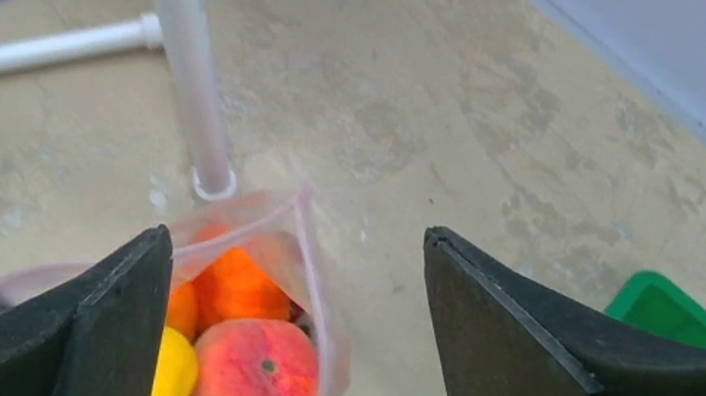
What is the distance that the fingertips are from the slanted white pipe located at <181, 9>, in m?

Roughly 0.196 m

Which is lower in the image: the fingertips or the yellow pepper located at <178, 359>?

The yellow pepper located at <178, 359>

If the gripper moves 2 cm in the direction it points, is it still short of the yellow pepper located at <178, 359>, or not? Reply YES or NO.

YES

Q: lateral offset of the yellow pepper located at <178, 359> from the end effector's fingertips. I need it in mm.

59 mm to the left

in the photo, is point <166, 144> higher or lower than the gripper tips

Higher

